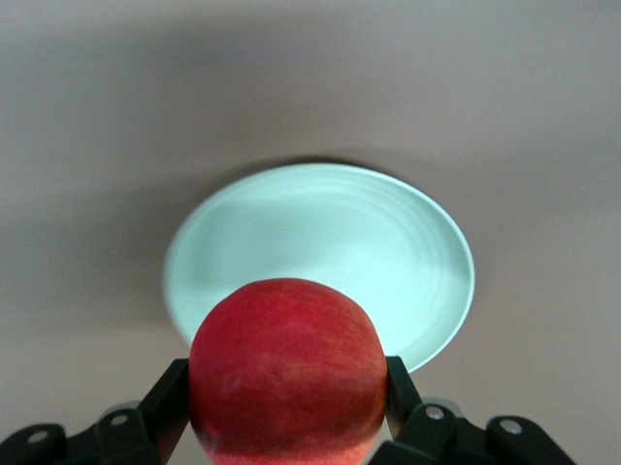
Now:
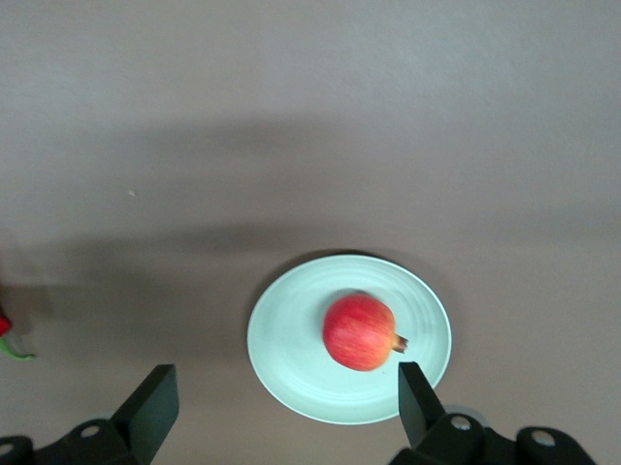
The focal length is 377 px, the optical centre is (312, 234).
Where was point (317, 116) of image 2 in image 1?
out of view
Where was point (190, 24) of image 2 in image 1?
out of view
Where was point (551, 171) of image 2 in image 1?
out of view
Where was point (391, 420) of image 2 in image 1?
hidden
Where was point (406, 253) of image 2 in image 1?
[399, 151]
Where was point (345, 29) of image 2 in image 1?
out of view
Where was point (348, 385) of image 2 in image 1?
hidden
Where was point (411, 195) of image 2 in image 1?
[404, 42]
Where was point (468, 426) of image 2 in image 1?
on the gripper
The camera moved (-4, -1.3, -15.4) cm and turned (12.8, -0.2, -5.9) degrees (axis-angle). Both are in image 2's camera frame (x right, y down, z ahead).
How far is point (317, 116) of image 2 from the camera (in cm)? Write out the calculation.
Match in image 1: out of view, so can't triangulate
Depth by eye ≈ 35.8 cm
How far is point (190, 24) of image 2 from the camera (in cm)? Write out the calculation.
Match in image 1: out of view, so can't triangulate
Depth by eye ≈ 33.7 cm
